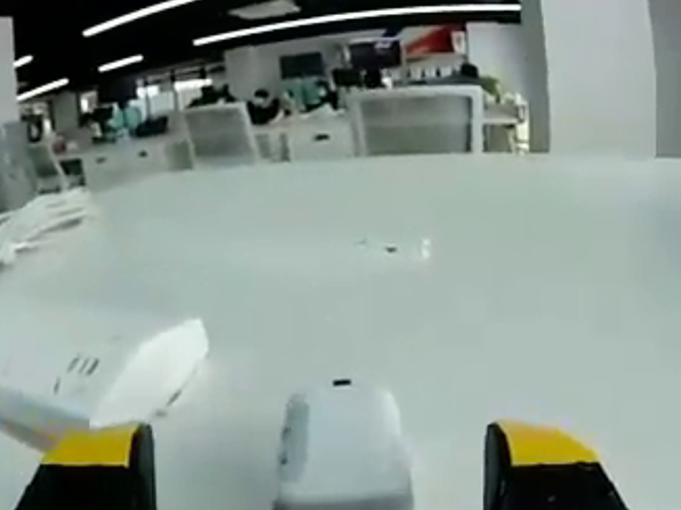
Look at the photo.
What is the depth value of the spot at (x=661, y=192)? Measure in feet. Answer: About 1.6 ft.
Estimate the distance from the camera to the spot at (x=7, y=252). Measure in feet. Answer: About 1.3 ft.
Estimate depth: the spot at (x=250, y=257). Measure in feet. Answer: About 1.2 ft.
